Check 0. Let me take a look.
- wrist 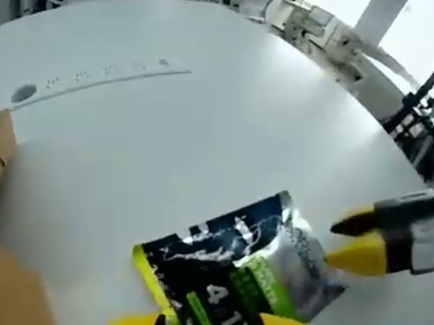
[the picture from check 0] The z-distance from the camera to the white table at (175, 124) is 26.5 centimeters.
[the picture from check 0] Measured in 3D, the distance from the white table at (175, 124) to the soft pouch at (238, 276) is 17.5 centimeters.
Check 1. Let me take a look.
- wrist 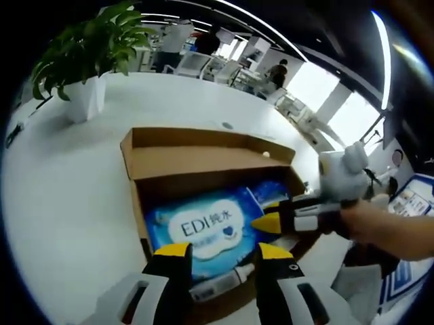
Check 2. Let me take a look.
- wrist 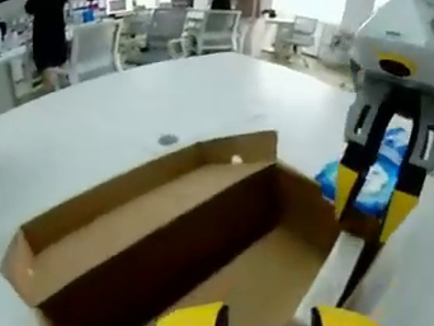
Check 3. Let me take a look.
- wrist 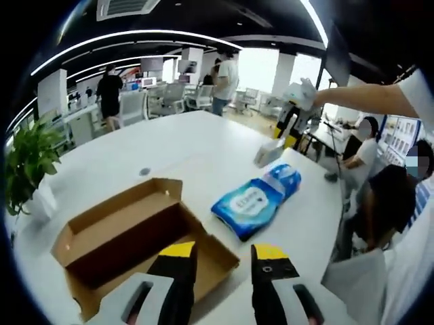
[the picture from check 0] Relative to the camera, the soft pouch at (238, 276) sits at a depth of 16.6 centimeters.
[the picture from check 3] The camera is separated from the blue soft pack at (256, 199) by 35.8 centimeters.
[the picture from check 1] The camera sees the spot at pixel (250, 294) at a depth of 16.5 centimeters.
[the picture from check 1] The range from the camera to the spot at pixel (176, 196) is 18.2 centimeters.
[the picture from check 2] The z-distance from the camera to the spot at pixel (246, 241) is 31.7 centimeters.
